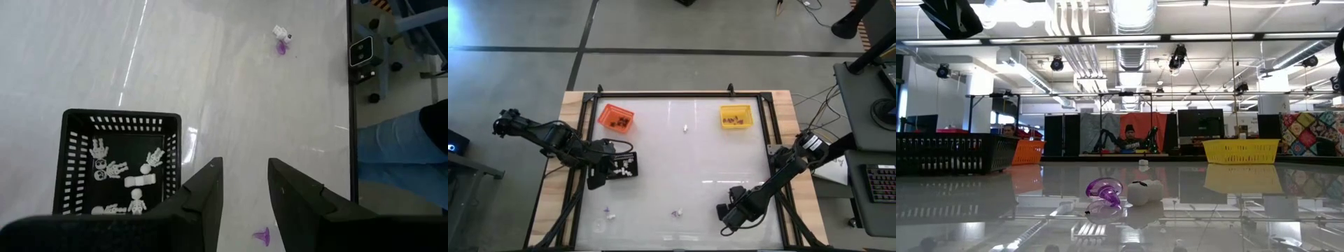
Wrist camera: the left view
For the fingertips to be even with the black tray at (70, 140), the arm must advance 105 mm.
The side-to-side move that centers the gripper on the black tray at (70, 140) is 162 mm to the left.
